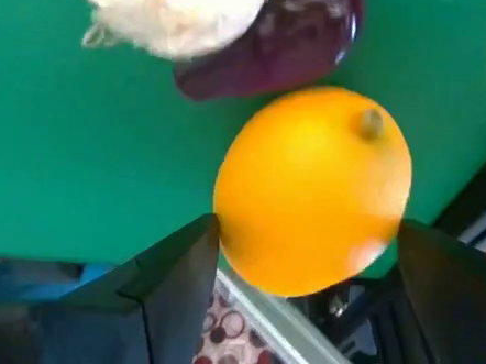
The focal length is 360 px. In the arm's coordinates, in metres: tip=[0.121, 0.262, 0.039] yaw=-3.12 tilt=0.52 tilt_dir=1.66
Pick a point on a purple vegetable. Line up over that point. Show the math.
Purple vegetable: at (272, 45)
Going straight down, the gripper lands at: (313, 228)
Gap right in the picture ~ -0.012 m
Gap up in the picture ~ 0.050 m
Picture right, in the arm's axes = (cos(yaw), sin(yaw)) = (cos(-3.12), sin(-3.12)) = (-1.000, -0.022)
Picture up, in the arm's axes = (-sin(yaw), cos(yaw)) = (0.022, -1.000)
Move = gap right * picture right + gap up * picture up = -0.012 * (-1.000, -0.022) + 0.050 * (0.022, -1.000) = (0.013, -0.050) m
Goal = tip + move = (0.121, 0.262) + (0.013, -0.050) = (0.134, 0.212) m
Distance to move = sqrt(0.013**2 + (-0.050)**2) = 0.052 m
Lined up before the move (within 0.02 m)? 0.052 >= 0.02, so no
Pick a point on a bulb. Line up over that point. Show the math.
Bulb: at (173, 7)
Going straight down, the gripper lands at: (313, 228)
Gap right in the picture ~ -0.030 m
Gap up in the picture ~ 0.065 m
Picture right, in the arm's axes = (cos(yaw), sin(yaw)) = (cos(-3.12), sin(-3.12)) = (-1.000, -0.022)
Picture up, in the arm's axes = (-sin(yaw), cos(yaw)) = (0.022, -1.000)
Move = gap right * picture right + gap up * picture up = -0.030 * (-1.000, -0.022) + 0.065 * (0.022, -1.000) = (0.031, -0.064) m
Goal = tip + move = (0.121, 0.262) + (0.031, -0.064) = (0.152, 0.198) m
Distance to move = sqrt(0.031**2 + (-0.064)**2) = 0.071 m
Lined up before the move (within 0.02 m)? 0.071 >= 0.02, so no
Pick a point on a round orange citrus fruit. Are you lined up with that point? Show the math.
Round orange citrus fruit: at (312, 189)
Going straight down, the gripper lands at: (313, 228)
Gap right in the picture ~ -0.002 m
Gap up in the picture ~ 0.021 m
Picture right, in the arm's axes = (cos(yaw), sin(yaw)) = (cos(-3.12), sin(-3.12)) = (-1.000, -0.022)
Picture up, in the arm's axes = (-sin(yaw), cos(yaw)) = (0.022, -1.000)
Move = gap right * picture right + gap up * picture up = -0.002 * (-1.000, -0.022) + 0.021 * (0.022, -1.000) = (0.002, -0.021) m
Goal = tip + move = (0.121, 0.262) + (0.002, -0.021) = (0.123, 0.241) m
Distance to move = sqrt(0.002**2 + (-0.021)**2) = 0.021 m
Lined up (within 0.02 m)? 0.021 >= 0.02, so no
